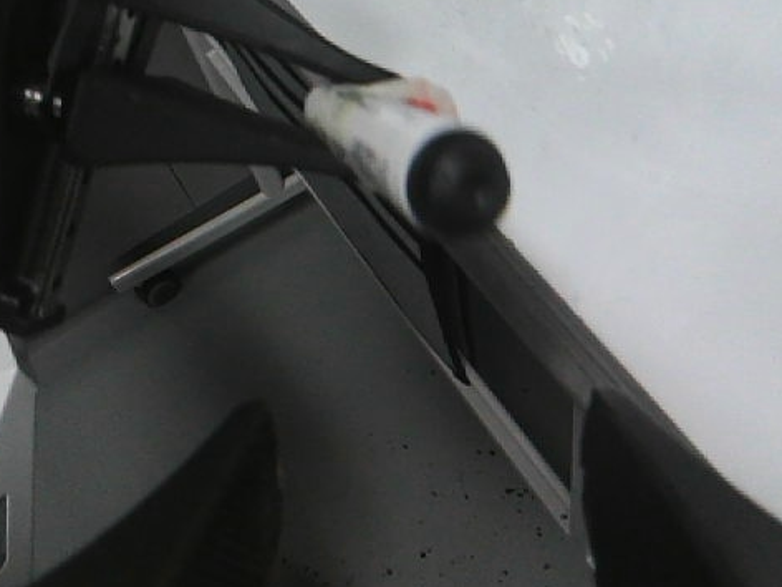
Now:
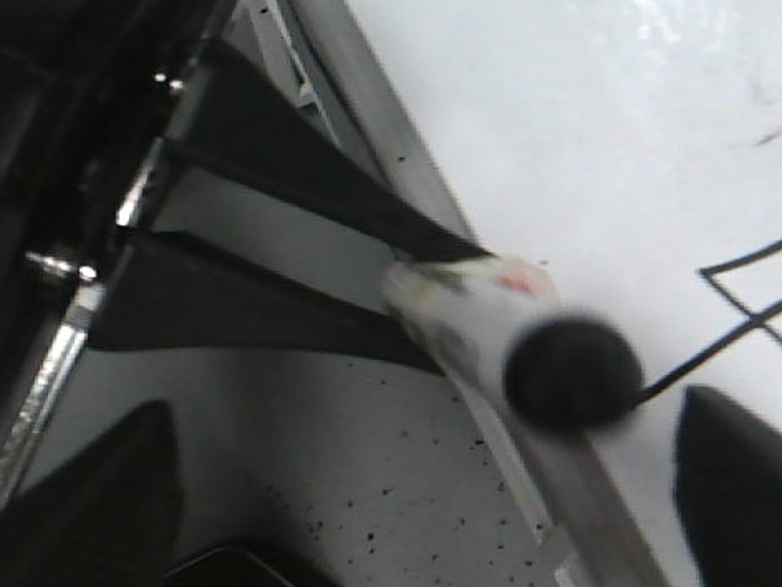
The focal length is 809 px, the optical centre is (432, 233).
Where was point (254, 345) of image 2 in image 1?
moved
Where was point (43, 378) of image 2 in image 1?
moved
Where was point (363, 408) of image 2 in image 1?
[390, 475]
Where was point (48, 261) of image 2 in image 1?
moved
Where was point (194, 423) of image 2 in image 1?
hidden
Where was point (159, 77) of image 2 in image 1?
moved
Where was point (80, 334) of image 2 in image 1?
moved
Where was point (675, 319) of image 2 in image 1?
[553, 124]
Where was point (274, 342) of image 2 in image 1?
moved
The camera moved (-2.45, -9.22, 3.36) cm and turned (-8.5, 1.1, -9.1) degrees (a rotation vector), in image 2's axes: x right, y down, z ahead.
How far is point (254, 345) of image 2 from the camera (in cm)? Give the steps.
Same point in image 1: it moved, so can't triangulate
Depth ≈ 15.2 cm
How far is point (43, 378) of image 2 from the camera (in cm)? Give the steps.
Same point in image 1: it moved, so can't triangulate
Depth ≈ 15.6 cm
